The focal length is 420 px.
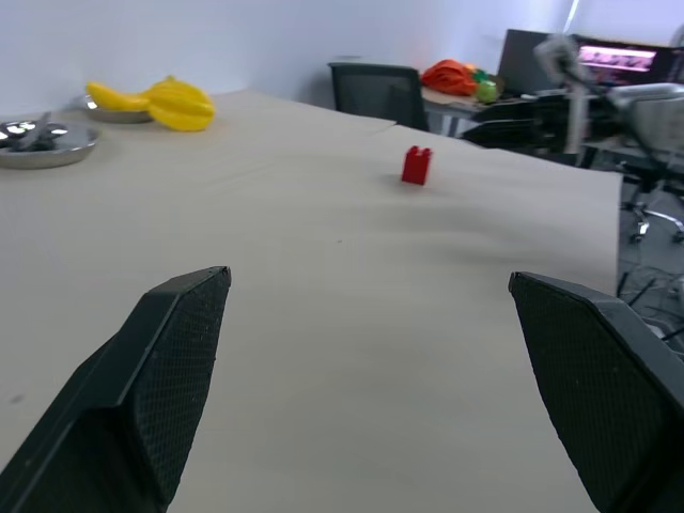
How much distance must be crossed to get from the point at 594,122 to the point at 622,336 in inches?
16.23

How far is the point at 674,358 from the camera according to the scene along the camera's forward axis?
62mm

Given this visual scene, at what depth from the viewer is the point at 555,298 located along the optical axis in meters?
0.084

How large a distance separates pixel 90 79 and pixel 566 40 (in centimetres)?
68.8

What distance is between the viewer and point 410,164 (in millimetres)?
531

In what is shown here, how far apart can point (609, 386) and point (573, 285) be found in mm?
26

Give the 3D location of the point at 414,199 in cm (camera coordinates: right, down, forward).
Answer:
(8.3, -6.8, 48.8)

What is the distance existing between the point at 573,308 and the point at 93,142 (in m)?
0.596

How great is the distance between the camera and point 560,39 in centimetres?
38.5

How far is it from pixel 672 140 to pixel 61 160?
63.8 centimetres

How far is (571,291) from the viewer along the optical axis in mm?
81

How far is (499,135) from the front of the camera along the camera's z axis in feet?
1.452

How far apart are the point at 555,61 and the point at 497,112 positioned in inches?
2.77

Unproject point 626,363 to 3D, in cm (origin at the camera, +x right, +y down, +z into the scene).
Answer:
(4.3, 1.6, 6.3)

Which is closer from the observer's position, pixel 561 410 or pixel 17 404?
pixel 561 410

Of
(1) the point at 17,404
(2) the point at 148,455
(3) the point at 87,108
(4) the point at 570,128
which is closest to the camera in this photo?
(2) the point at 148,455

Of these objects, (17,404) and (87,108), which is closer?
(17,404)

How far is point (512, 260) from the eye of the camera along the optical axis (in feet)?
1.236

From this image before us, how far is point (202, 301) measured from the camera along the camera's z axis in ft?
0.276

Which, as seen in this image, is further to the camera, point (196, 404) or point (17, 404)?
point (17, 404)

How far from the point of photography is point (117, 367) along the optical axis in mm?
61

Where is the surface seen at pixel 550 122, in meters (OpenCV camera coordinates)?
(0.204, -0.133, 0.409)

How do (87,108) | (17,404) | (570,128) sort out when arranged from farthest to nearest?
(87,108)
(570,128)
(17,404)
